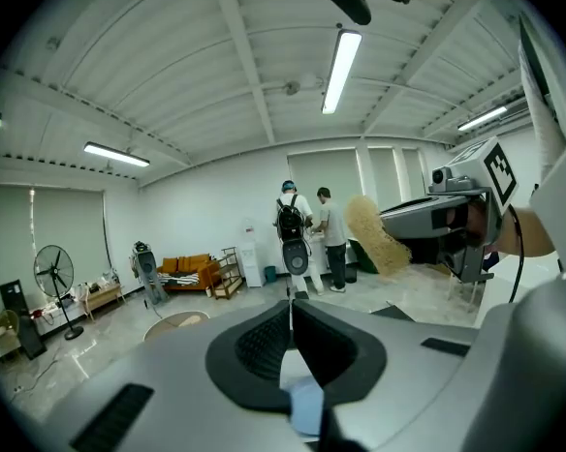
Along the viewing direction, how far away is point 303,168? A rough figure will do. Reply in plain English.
3.0 metres.
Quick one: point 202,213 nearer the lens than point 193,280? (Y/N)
N
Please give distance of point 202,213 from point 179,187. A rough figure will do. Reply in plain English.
Roughly 0.9 metres in a straight line.
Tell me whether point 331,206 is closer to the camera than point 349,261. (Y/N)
Y
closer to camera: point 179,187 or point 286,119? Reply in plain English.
Point 286,119 sits closer.
